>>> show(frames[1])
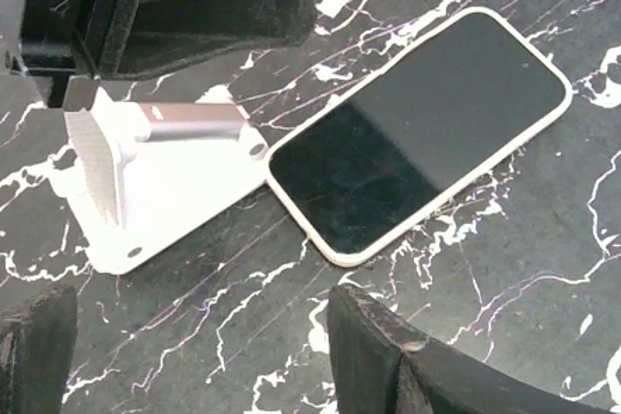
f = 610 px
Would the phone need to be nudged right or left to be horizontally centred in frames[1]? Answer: left
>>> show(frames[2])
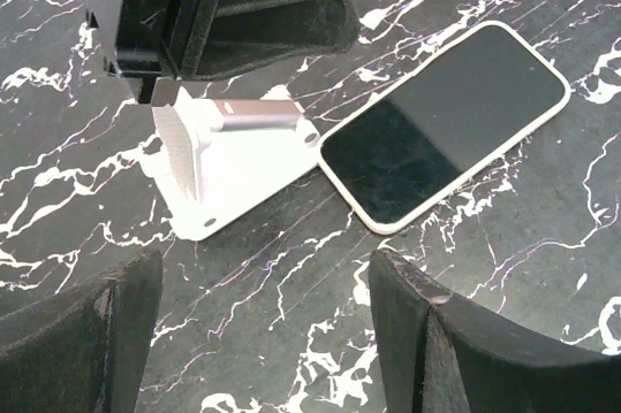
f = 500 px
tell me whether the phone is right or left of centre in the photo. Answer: right
